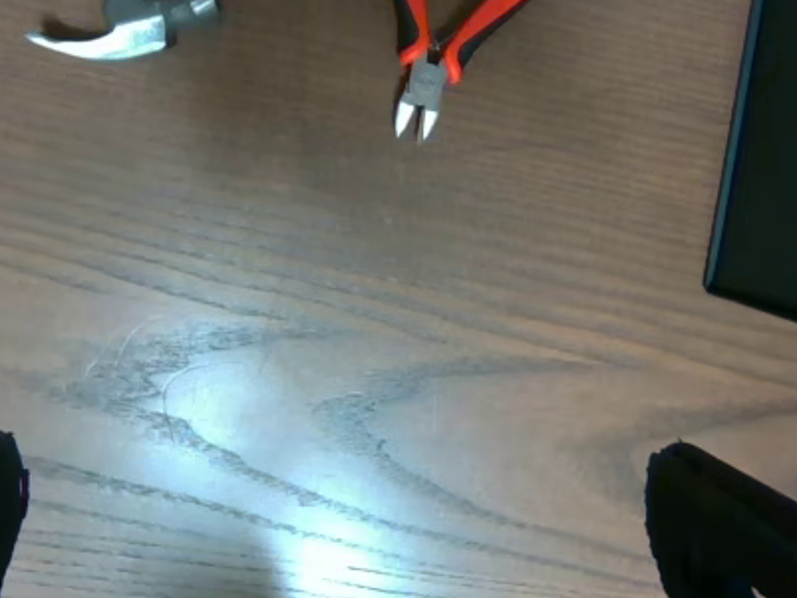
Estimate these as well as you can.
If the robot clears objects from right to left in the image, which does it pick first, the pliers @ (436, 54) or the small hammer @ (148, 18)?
the pliers
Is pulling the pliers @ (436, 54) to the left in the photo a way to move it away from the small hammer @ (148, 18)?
no
